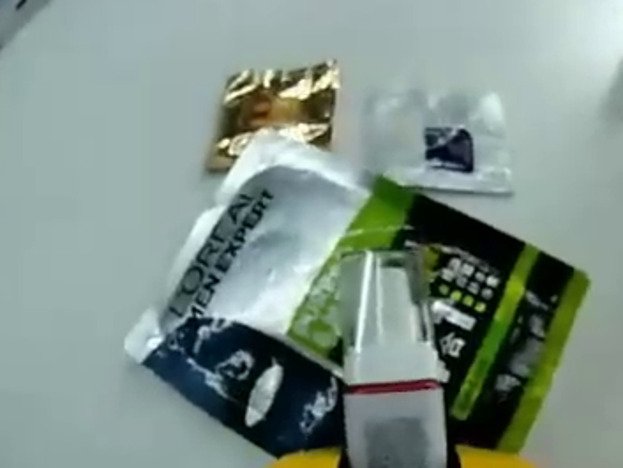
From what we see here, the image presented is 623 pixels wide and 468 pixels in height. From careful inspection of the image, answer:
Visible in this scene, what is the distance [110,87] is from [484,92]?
0.257m

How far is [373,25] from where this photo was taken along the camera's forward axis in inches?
8.00

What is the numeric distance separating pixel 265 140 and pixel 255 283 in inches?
2.79

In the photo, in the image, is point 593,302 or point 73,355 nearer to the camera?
point 593,302

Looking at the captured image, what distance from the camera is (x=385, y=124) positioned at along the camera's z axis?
0.167 metres

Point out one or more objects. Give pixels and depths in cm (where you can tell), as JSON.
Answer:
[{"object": "gold sachet", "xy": [276, 105], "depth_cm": 18.7}, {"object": "clear sachet", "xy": [445, 140]}, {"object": "small clear bottle", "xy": [390, 417]}, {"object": "black-and-green sachet", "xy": [489, 317], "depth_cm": 12.2}]

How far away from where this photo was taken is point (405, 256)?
0.117m

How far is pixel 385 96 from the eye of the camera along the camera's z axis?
175 mm

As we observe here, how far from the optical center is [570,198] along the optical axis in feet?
0.442

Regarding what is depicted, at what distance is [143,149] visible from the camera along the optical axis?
0.200 meters

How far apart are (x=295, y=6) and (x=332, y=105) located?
0.112 m

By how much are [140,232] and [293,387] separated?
0.359 feet

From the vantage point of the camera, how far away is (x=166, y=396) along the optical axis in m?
0.139

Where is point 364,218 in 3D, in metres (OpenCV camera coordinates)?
(0.021, -0.006, 0.148)

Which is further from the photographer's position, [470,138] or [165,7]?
[165,7]

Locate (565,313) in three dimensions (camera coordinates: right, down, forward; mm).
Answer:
(96, 28, 116)

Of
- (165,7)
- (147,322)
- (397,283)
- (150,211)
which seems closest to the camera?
(397,283)

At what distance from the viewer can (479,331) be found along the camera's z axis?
121mm
